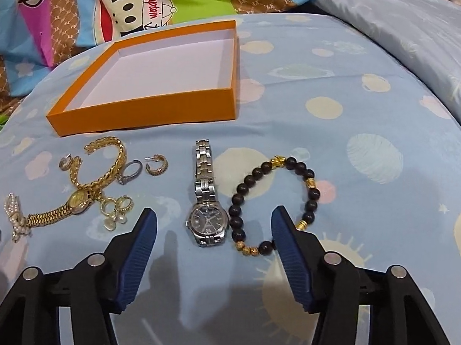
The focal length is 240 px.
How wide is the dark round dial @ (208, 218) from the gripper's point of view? 2.4 cm
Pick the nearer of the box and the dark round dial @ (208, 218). The dark round dial
